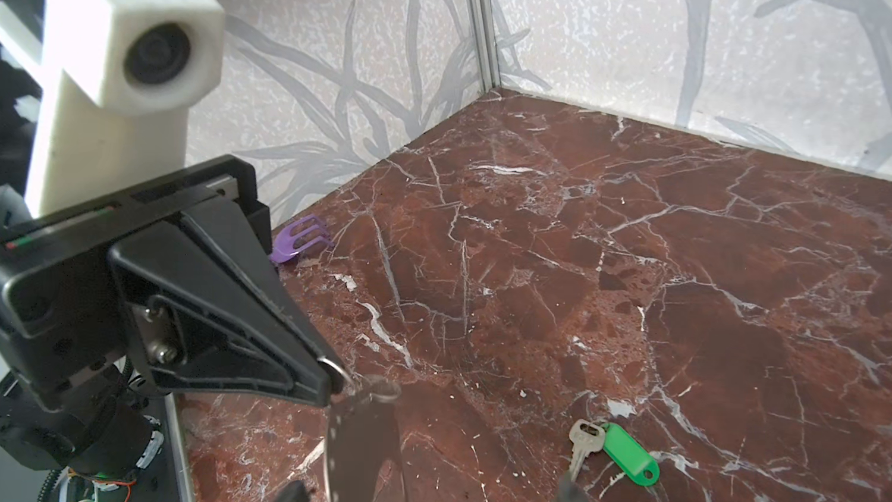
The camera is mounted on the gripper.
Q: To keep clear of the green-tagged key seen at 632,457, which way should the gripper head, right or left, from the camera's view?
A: left
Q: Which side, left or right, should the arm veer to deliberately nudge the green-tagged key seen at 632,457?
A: right
